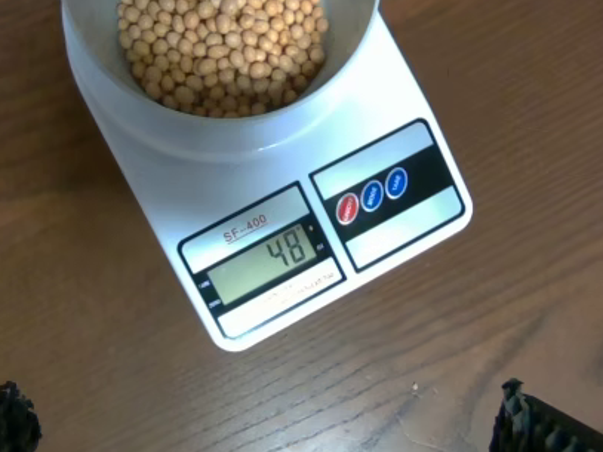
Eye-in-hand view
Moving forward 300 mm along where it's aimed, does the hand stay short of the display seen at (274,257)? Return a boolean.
false
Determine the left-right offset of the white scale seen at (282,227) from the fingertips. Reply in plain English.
Roughly 8 mm right.
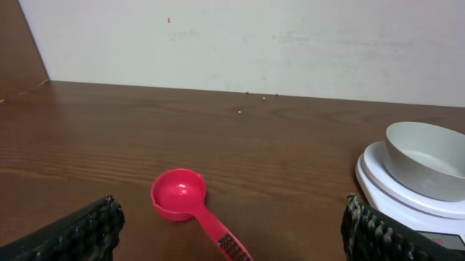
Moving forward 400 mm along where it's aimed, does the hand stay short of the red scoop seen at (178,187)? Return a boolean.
false
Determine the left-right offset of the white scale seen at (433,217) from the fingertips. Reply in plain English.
Roughly 228 mm right.
